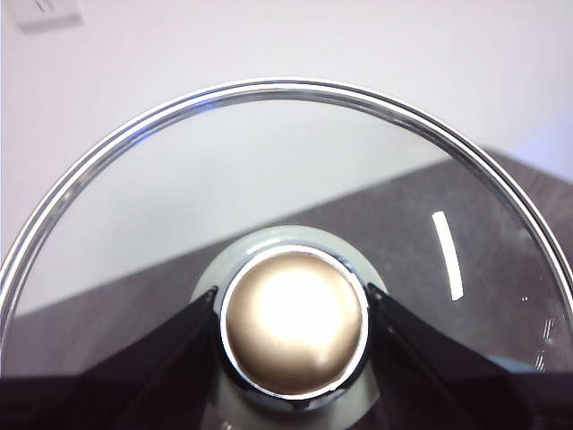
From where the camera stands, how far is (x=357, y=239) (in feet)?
2.932

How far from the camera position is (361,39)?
32.79 inches

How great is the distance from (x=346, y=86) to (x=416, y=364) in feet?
0.417

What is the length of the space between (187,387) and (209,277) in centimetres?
3.8

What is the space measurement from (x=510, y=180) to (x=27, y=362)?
788 millimetres

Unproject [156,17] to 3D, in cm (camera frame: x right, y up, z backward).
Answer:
(-20.8, 30.2, -62.3)

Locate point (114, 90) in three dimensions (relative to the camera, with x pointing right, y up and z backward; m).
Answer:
(-0.285, 0.199, -0.651)

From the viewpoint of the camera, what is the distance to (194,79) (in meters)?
0.702

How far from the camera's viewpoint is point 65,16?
1.850 feet

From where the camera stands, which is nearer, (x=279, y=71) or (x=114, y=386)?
(x=114, y=386)

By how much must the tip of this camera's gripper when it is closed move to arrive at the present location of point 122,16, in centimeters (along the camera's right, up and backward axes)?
(-25.0, 31.9, -46.6)

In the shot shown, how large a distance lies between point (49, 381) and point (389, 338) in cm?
7.4

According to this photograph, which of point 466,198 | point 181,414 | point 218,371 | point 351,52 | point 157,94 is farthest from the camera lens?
point 466,198

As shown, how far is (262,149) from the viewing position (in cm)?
85.7

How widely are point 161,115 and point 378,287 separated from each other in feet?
0.363

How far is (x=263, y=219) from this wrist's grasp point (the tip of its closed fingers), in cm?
82.6

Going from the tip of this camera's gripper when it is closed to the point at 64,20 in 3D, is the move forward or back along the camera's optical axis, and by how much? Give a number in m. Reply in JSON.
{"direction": "forward", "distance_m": 0.433}

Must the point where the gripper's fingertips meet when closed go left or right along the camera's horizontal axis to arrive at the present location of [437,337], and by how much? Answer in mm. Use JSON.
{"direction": "right", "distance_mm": 34}

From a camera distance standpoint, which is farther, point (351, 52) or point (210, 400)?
point (351, 52)

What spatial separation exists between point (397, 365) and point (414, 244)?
804 mm

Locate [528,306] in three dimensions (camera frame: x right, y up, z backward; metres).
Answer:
(0.405, -0.157, -0.704)

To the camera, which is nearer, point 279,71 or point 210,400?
point 210,400

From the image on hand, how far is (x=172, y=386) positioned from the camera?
88 mm

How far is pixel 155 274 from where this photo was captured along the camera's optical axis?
33.46 inches

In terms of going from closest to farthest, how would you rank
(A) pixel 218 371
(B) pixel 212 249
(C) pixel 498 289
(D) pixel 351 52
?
(A) pixel 218 371, (C) pixel 498 289, (D) pixel 351 52, (B) pixel 212 249

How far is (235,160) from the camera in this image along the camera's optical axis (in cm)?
84.1

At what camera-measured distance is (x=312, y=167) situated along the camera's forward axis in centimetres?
95.1
